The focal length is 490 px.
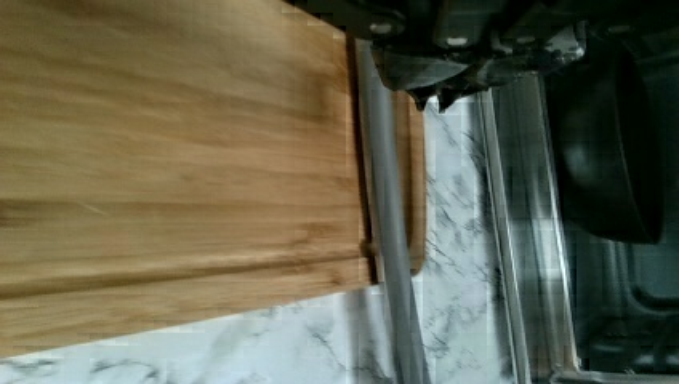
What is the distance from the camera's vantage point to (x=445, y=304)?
0.332 meters

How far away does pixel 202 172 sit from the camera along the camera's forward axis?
0.180 metres

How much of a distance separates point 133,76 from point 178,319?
0.083m

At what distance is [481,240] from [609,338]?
15.8 cm

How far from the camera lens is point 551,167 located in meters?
0.377

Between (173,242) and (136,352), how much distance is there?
41mm

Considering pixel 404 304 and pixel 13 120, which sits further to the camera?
pixel 404 304

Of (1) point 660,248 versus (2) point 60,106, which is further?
(1) point 660,248

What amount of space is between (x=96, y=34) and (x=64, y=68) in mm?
17

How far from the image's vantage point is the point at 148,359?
0.567 feet

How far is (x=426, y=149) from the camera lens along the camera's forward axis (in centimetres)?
34.4

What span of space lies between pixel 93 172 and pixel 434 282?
0.757 feet

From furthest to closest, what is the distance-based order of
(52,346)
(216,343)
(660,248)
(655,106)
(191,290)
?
(660,248), (655,106), (216,343), (191,290), (52,346)

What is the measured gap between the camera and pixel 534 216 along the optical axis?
377 millimetres

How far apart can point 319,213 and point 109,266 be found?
9.5 centimetres

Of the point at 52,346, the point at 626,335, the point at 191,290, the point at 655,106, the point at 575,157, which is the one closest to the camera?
the point at 52,346

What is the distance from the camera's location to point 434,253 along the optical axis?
1.087ft

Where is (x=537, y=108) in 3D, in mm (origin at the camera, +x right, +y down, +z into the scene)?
(146, -61, 381)

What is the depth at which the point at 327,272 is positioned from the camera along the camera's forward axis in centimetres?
22.1

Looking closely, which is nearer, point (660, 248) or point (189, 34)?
point (189, 34)

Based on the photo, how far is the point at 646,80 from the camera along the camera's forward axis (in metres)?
0.497

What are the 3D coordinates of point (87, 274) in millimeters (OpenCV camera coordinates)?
(-76, 26, 145)

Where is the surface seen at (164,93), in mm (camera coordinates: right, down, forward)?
(-64, -33, 174)
